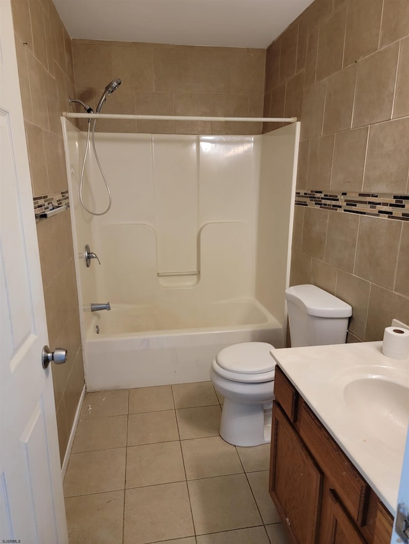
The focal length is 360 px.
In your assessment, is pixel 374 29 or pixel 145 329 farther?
pixel 145 329

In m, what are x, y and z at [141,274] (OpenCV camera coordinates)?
(-0.53, 0.02, 3.04)

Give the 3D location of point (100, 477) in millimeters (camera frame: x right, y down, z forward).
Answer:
(-517, 1019, 1778)

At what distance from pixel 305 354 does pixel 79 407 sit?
1584 millimetres

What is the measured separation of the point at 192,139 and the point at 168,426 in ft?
6.94

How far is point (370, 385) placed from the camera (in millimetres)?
1177

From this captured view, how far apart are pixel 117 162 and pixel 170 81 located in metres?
0.74

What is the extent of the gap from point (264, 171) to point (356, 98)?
1.22m

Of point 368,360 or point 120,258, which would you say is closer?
point 368,360

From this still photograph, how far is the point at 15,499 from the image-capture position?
0.79 metres

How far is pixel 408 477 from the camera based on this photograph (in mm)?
430

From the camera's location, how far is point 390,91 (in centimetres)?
146

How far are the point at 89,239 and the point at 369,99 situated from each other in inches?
80.5

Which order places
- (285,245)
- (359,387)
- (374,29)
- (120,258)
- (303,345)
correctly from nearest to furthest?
(359,387), (374,29), (303,345), (285,245), (120,258)

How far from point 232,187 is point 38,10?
1739 millimetres

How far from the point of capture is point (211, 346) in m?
2.53

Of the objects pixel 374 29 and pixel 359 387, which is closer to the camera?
pixel 359 387

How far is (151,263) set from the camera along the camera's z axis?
9.95 ft

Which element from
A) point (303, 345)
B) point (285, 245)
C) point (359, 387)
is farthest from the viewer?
point (285, 245)

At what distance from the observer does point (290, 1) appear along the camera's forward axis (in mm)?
2023

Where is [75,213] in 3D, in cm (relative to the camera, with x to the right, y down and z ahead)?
(-82, -37, 229)

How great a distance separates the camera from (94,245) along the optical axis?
290 centimetres

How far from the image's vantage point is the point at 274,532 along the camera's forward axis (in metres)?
1.50
